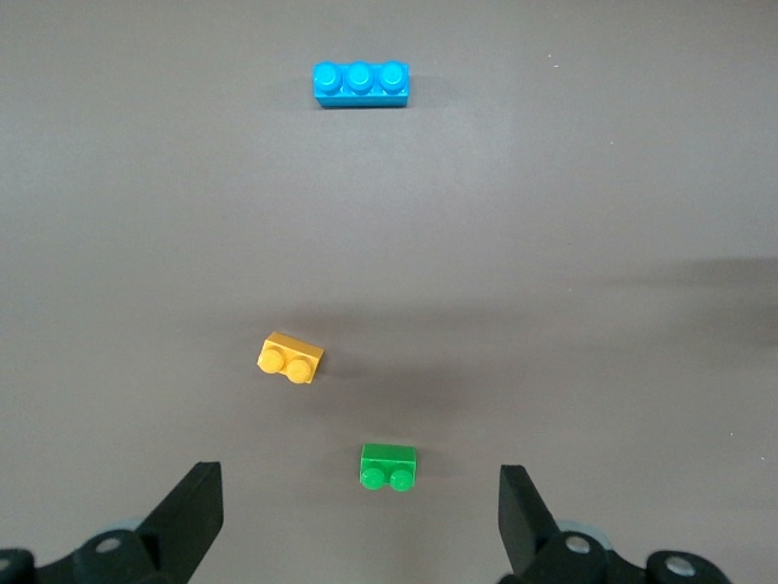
Taking image rows numbered from the bottom, is the row of the green brick located at (387, 465) minus the row of the block located at (358, 84) positive or negative?
=> Negative
Scrolling through this picture from its lower end, which of the green brick located at (387, 465) or the block located at (358, 84) do you come across first?
=> The green brick
